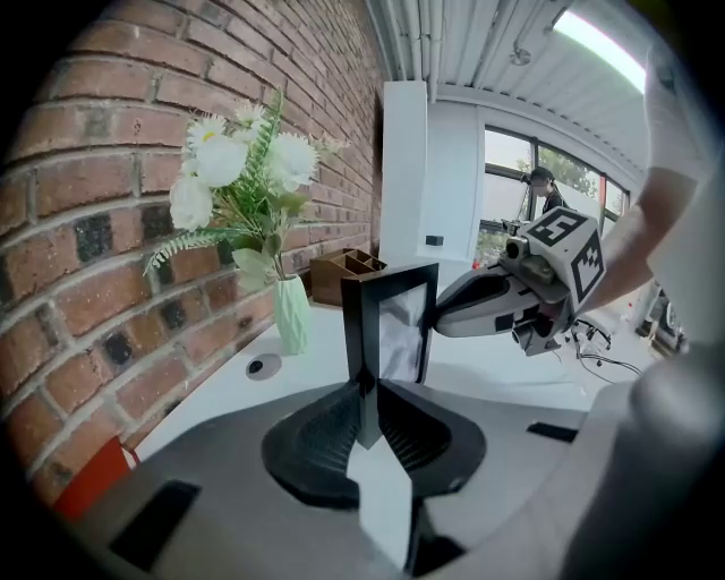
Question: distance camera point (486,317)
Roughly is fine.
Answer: roughly 14 cm

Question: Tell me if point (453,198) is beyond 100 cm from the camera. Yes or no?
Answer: yes

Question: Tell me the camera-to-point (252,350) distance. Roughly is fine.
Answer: roughly 26 cm

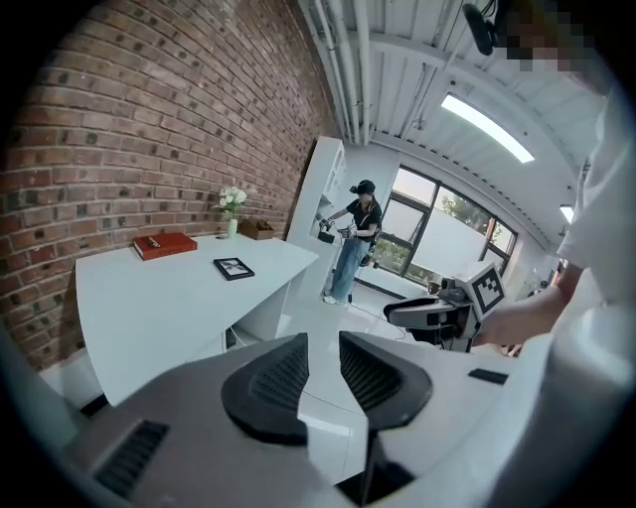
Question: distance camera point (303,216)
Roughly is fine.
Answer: roughly 164 cm

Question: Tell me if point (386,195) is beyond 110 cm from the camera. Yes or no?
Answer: yes

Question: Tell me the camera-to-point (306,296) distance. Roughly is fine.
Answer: roughly 185 cm

